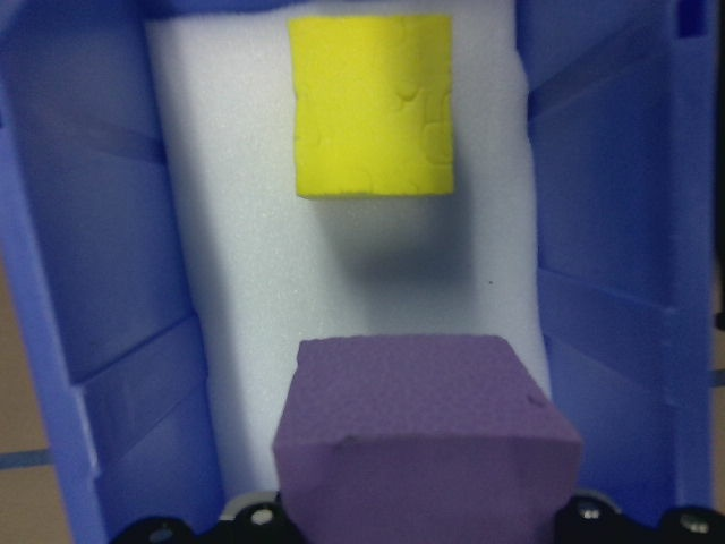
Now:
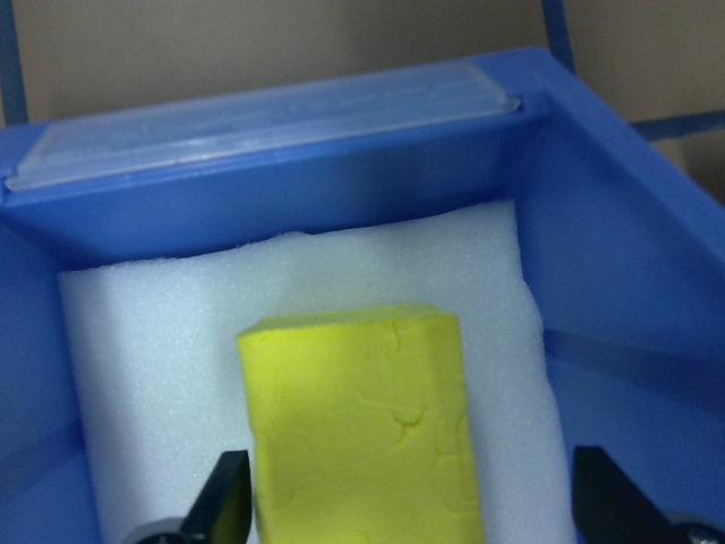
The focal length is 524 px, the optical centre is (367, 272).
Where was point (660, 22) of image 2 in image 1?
out of view
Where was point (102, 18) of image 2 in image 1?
out of view
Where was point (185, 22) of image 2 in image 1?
out of view
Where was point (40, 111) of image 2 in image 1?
out of view
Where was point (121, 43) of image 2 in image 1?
out of view
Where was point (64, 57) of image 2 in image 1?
out of view
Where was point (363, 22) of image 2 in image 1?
out of view
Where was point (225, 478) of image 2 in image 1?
on the gripper
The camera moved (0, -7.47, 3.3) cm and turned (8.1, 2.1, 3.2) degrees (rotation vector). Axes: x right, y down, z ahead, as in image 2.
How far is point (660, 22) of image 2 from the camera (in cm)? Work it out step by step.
Same point in image 1: out of view, so can't triangulate
Depth: about 24.0 cm
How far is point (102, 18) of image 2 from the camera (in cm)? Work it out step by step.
Same point in image 1: out of view, so can't triangulate
Depth: about 22.7 cm
